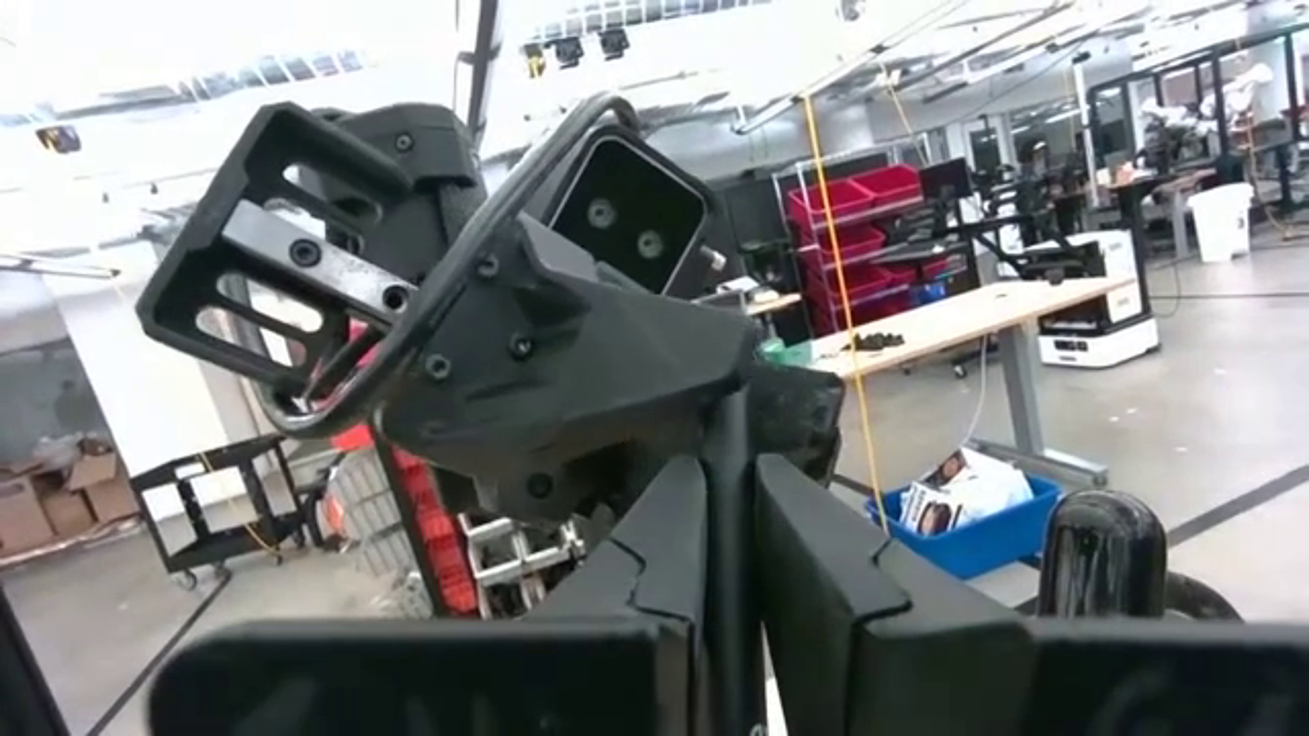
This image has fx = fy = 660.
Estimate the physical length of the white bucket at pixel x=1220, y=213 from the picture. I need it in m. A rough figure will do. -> close to 0.50 m
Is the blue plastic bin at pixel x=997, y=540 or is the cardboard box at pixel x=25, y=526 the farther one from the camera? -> The cardboard box.
